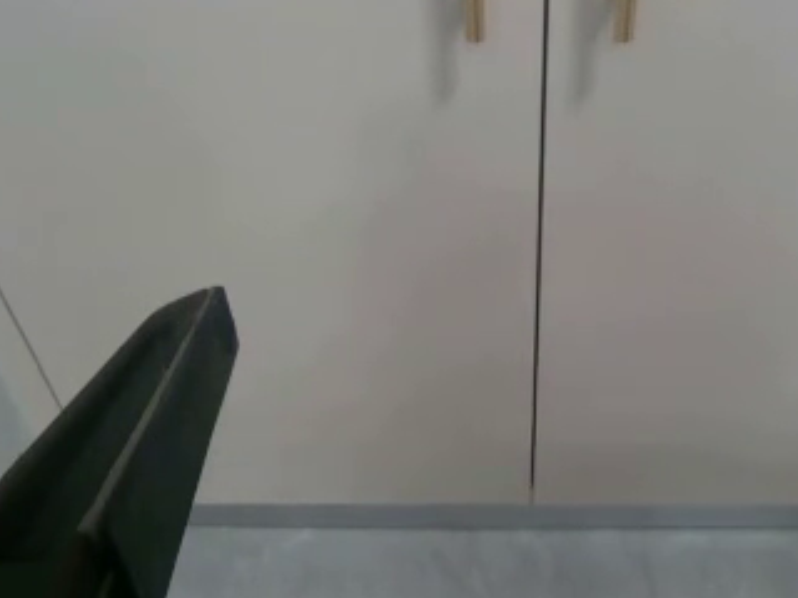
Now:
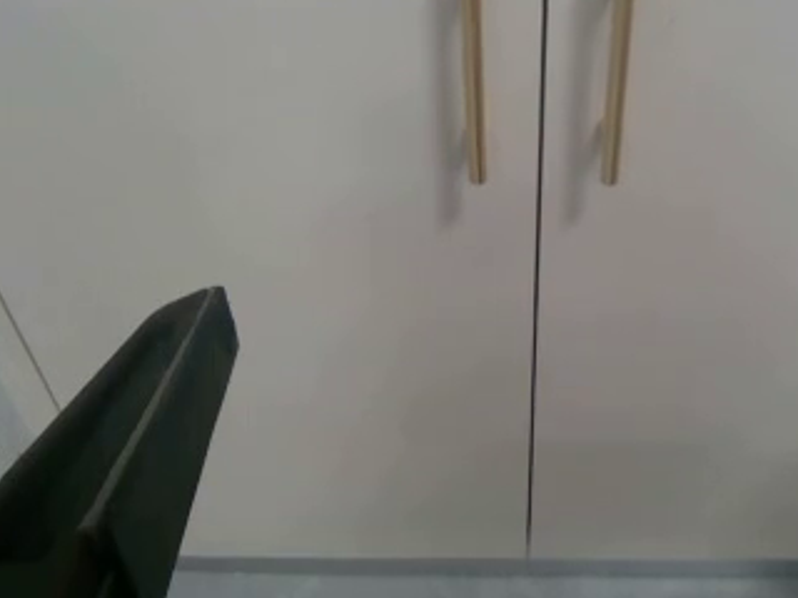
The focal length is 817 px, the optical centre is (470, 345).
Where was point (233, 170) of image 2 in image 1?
[203, 38]
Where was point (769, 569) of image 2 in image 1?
[791, 520]
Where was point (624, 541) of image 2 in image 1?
[636, 485]
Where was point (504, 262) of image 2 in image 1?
[506, 151]
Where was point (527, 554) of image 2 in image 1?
[531, 500]
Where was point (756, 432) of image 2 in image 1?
[781, 356]
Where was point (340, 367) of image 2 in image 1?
[327, 279]
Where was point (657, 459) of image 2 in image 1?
[672, 389]
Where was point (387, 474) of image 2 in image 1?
[380, 407]
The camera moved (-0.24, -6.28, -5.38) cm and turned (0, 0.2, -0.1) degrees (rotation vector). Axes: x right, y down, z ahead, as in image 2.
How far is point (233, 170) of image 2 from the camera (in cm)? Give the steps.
In image 1: (203, 38)
Lens distortion: small
Without the rotation = (203, 38) rotated by (0, -0.2, 0.1) degrees = (200, 37)
Shift in y = 37 - 170 = -133 px
Pixels from centre = 37 - 345 = -308 px
Depth = (focal length × move down - pixels from centre × move ahead) / shift = (817 × (-6.28) - (-308) × (-5.38)) / (-133) = (-5130.76 - 1657.04) / (-133) = -6787.8 / (-133) = 51.0 cm
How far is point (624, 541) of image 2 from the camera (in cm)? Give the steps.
In image 1: (636, 485)
Lens distortion: small
Without the rotation = (636, 485) rotated by (0, -0.2, 0.1) degrees = (633, 485)
Shift in y = 485 - 541 = -56 px
Pixels from centre = 485 - 345 = 140 px
Depth = (focal length × move down - pixels from centre × move ahead) / shift = (817 × (-6.28) - 140 × (-5.38)) / (-56) = (-5130.76 - (-753.2)) / (-56) = -4377.56 / (-56) = 78.2 cm
